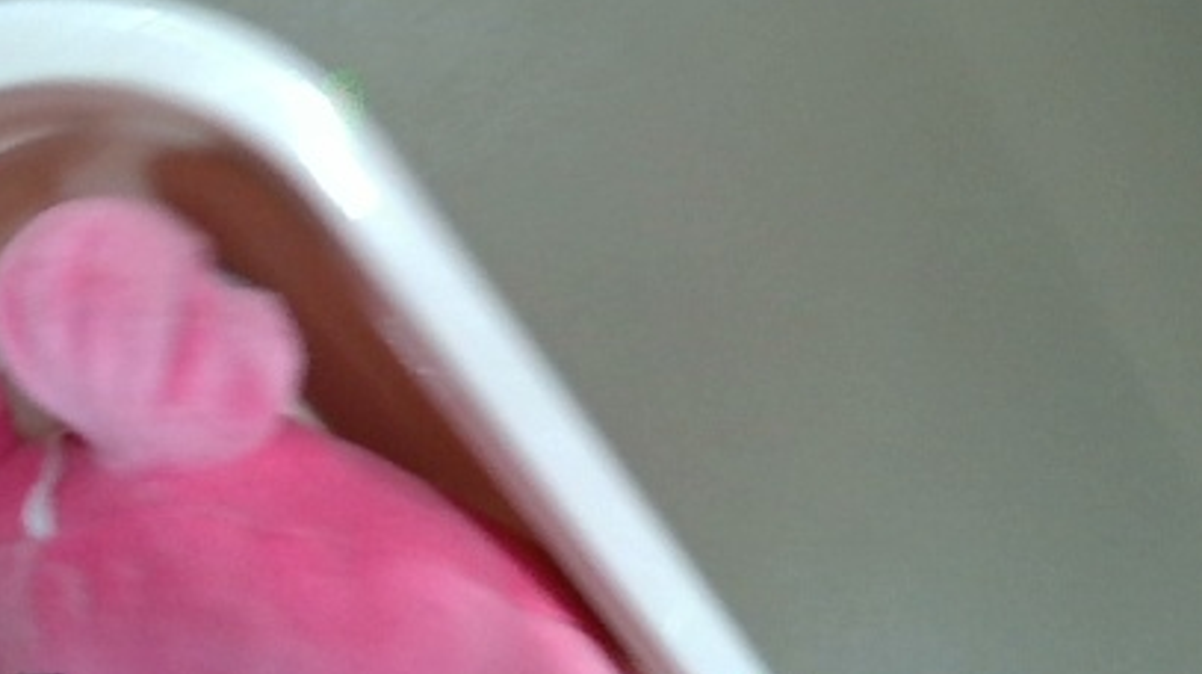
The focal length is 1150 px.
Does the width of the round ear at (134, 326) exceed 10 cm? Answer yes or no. no
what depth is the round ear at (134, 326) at Looks like 21.6 cm.
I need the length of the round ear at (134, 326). I'd put the round ear at (134, 326) at 6.1 cm.
